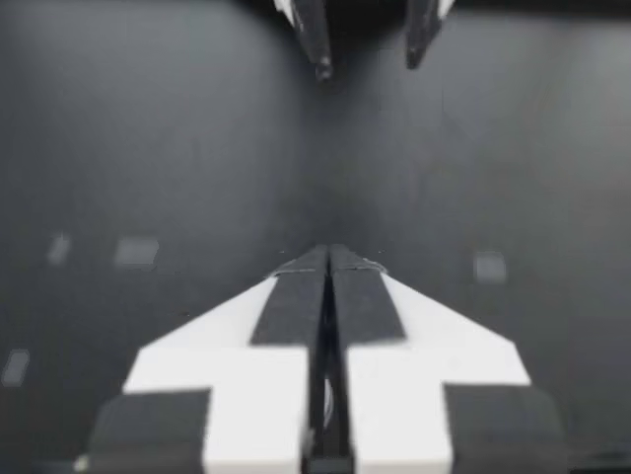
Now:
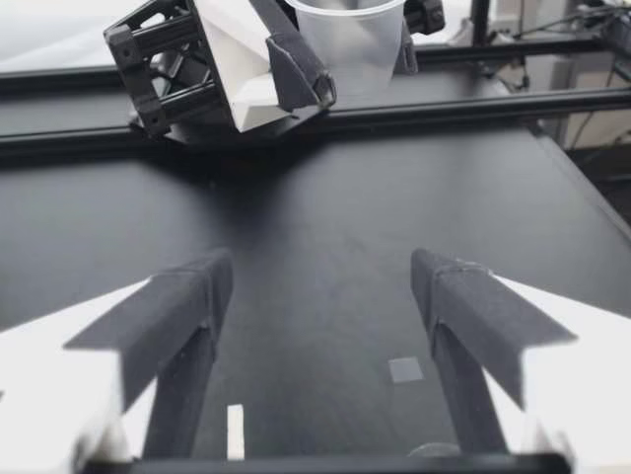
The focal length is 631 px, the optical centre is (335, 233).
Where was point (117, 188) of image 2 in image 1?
[204, 30]
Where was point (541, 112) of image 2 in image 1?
out of view
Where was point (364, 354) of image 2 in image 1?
[449, 242]
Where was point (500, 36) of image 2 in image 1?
out of view
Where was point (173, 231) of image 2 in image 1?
[260, 86]
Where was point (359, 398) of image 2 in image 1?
[441, 286]
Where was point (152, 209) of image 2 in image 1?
[239, 59]
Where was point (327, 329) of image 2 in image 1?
[414, 211]
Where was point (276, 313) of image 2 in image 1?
[363, 188]
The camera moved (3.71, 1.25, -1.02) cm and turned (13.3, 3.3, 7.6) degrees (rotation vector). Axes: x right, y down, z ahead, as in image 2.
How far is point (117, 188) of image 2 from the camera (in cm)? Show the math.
In image 1: (204, 30)
Lens distortion: small
With the camera's turn undone = (204, 30) rotated by (-13.3, -3.3, -7.6) degrees = (156, 201)
Shift in x = 156 − 117 = 39 px
Pixels from centre = 156 − 335 = -179 px
Depth = (focal length × move right − pixels from centre × move ahead) / shift = (631 × 3.71 − (-179) × (-1.02)) / 39 = (2341.01 − 182.58) / 39 = 2158.43 / 39 = 55.3 cm
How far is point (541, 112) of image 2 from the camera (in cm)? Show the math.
In image 1: out of view, so can't triangulate
Estimated depth ≈ 63.9 cm
